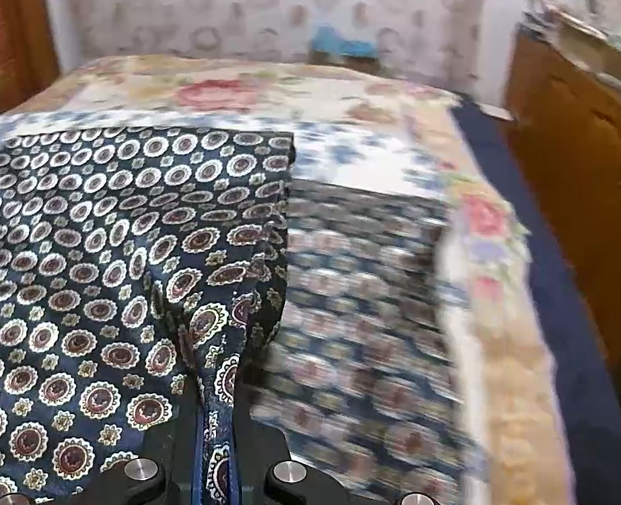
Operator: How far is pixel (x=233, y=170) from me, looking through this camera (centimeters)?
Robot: 23.3 centimeters
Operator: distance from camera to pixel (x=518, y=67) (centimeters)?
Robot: 175.4 centimeters
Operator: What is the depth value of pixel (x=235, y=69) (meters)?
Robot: 1.324 meters
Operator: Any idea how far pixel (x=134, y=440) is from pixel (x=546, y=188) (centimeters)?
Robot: 181.2 centimeters
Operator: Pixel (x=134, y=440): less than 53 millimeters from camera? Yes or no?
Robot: no
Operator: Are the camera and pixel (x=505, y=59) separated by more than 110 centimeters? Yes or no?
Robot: yes
